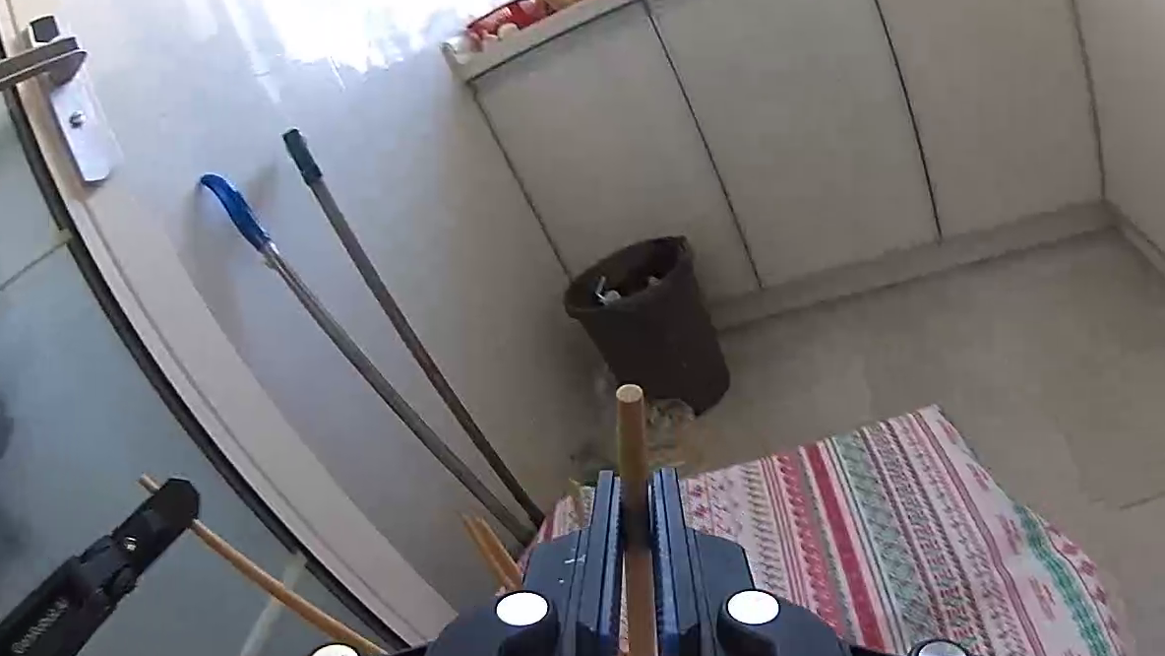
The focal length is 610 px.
If you faced the camera, which of your ears, right or left, would be nearer to the woven patterned cloth @ (894, 550)?
Answer:
Left
Which border of the image, left or right, is nearer to the woven patterned cloth @ (894, 550)?
Answer:
Right
